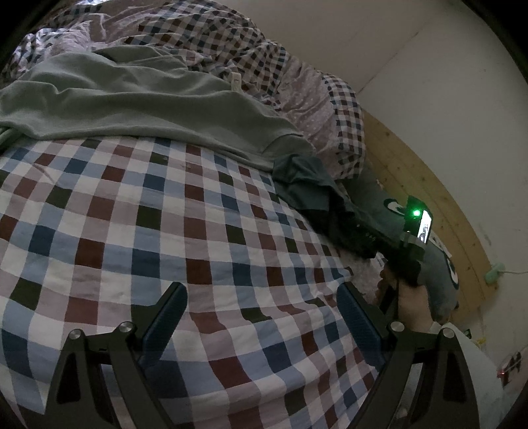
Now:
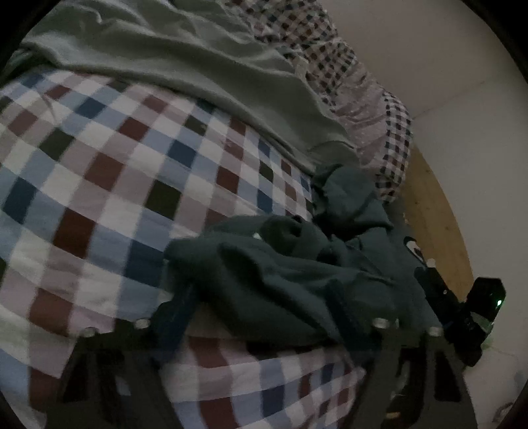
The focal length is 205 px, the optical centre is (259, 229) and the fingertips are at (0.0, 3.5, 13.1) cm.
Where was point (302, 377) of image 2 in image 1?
[302, 335]
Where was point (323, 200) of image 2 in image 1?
[286, 189]
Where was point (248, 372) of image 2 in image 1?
[246, 334]
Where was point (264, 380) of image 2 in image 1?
[263, 339]
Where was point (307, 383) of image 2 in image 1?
[312, 341]
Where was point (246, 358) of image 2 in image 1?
[241, 322]
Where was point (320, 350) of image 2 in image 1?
[317, 311]
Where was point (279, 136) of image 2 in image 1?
[230, 147]
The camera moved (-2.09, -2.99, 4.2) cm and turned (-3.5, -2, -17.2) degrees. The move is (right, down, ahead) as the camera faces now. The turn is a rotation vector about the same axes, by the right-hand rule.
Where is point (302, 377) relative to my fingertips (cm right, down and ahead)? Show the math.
In image 1: (302, 335)
Lens distortion: too large to triangulate
Depth by eye ≈ 14.8 cm
Right of the camera ≈ 3.9 cm
Down from the camera ≈ 13.5 cm
Offset = (right, down, depth) − fingertips = (3.9, 13.5, 14.8) − (0.0, 3.5, 13.1) = (3.9, 10.0, 1.7) cm
Between the fingers? no
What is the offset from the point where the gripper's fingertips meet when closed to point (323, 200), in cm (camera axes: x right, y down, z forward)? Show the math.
In image 1: (286, 189)
Lens distortion: too large to triangulate
Depth by eye ≈ 32.7 cm
Right of the camera ≈ 10.7 cm
Down from the camera ≈ -4.8 cm
Offset = (right, down, depth) − fingertips = (10.7, -4.8, 32.7) − (0.0, 3.5, 13.1) = (10.7, -8.3, 19.6) cm
Between the fingers? no
